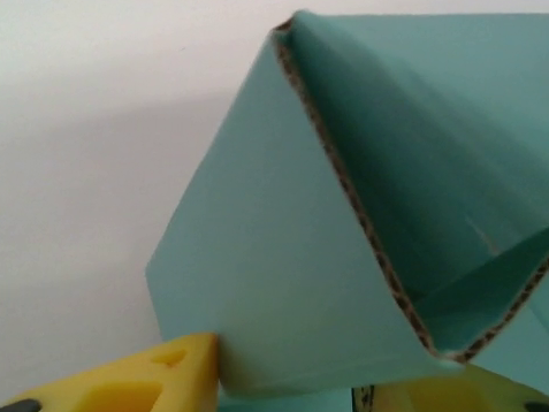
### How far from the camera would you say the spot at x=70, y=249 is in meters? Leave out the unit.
0.153

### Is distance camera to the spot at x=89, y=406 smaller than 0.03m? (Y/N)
N

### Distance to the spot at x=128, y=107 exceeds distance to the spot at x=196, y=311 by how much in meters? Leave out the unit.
0.084

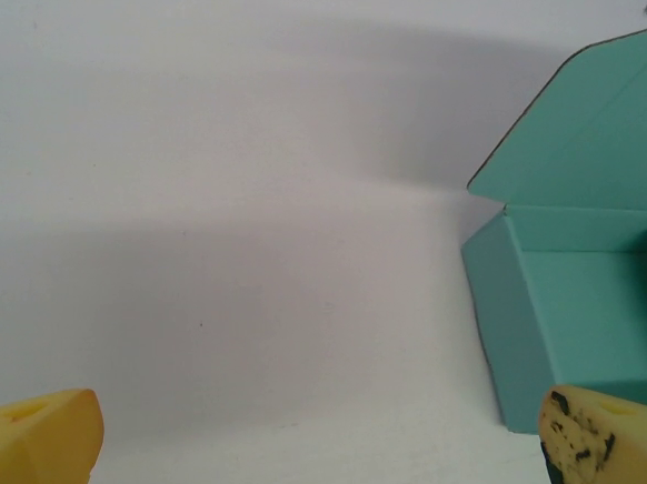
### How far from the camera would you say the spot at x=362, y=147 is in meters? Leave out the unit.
0.265

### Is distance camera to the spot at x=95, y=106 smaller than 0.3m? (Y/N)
Y

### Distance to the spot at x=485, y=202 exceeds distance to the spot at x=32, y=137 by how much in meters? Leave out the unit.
0.063

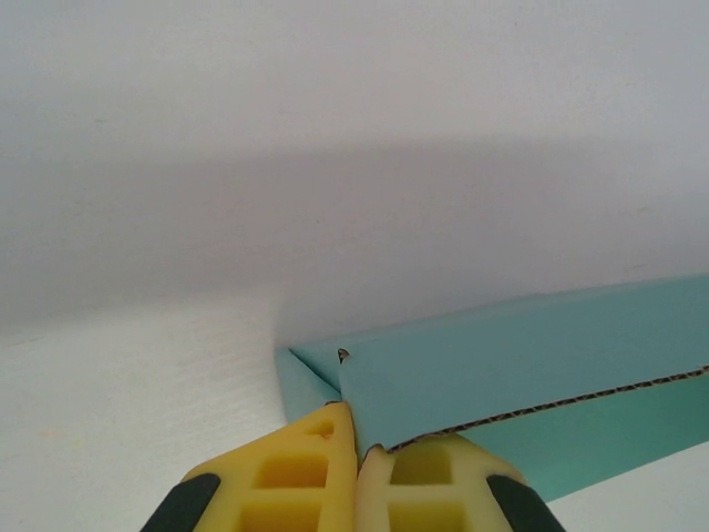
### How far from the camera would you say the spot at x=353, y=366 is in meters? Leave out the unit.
0.103

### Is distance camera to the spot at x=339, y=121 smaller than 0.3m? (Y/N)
Y

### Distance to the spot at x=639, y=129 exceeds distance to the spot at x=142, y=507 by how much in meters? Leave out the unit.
0.083

